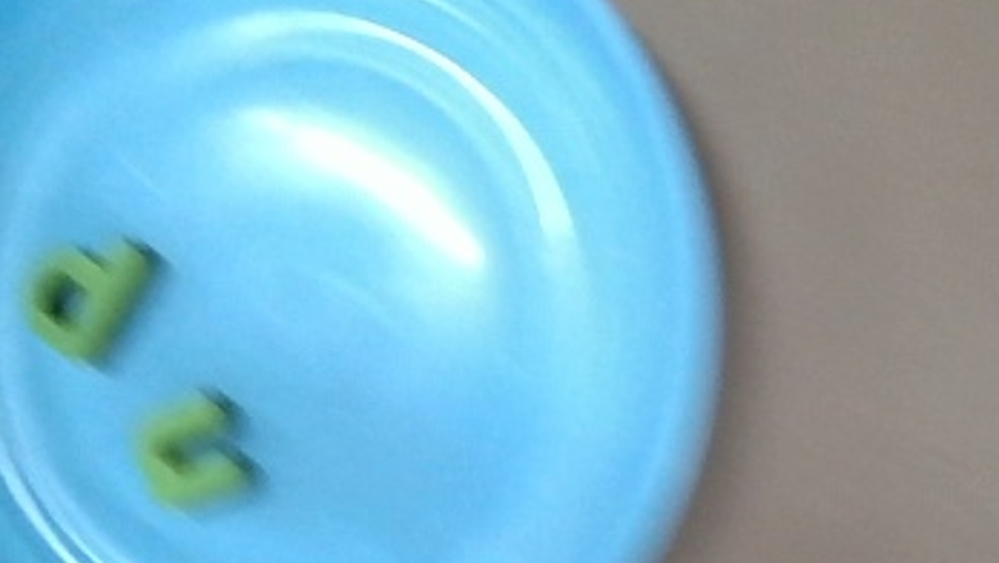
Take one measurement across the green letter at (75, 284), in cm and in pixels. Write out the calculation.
Real span: about 2.4 cm
Edge pixels: (40, 266), (128, 313)
Span in pixels = sqrt((128 - 40)^2 + (313 - 266)^2) = 100 px
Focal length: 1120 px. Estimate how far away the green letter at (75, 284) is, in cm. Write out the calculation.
Depth = focal length * real span / span in pixels = 1120 * 2.4 / 100 = 26.9 cm
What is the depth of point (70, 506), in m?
0.263
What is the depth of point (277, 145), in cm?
25.3
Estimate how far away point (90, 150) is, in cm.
25.9
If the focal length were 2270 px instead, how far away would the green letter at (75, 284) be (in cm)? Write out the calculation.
Depth = focal length * real span / span in pixels = 2270 * 2.4 / 100 = 54.5 cm
